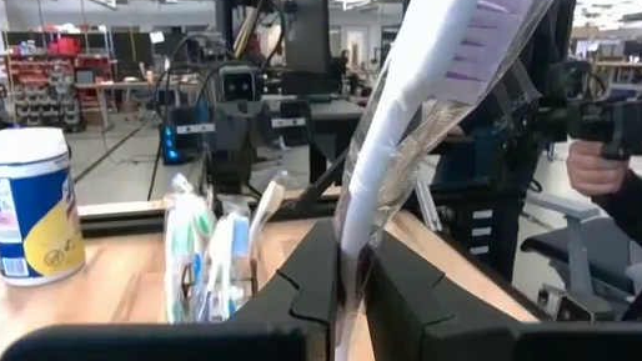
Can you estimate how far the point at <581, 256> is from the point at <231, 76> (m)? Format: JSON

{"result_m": 1.509}

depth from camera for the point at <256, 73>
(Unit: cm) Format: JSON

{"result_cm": 54.7}

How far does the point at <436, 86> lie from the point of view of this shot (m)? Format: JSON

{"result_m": 0.076}

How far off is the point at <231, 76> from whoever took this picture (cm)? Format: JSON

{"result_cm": 53.1}

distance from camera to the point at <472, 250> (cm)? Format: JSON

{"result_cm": 94.2}

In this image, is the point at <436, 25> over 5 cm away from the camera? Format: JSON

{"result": true}

